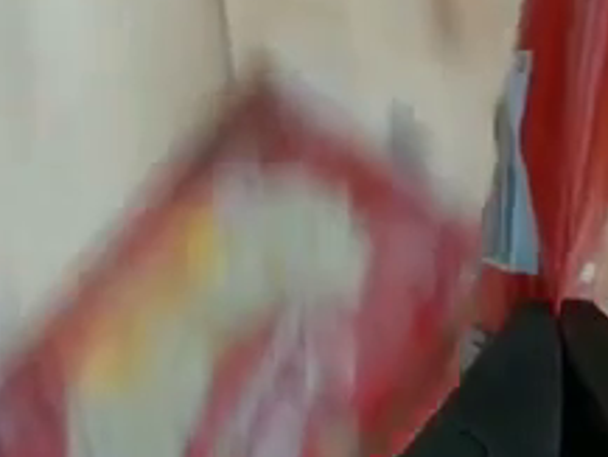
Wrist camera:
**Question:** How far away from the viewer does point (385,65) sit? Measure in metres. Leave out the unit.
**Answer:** 0.315

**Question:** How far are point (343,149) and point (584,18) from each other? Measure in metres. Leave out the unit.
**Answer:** 0.195

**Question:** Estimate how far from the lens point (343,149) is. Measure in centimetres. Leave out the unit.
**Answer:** 30.7

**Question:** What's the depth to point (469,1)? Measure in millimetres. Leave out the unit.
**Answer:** 317

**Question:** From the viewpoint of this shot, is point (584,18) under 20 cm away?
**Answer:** yep

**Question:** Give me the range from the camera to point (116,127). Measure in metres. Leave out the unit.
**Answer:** 0.316

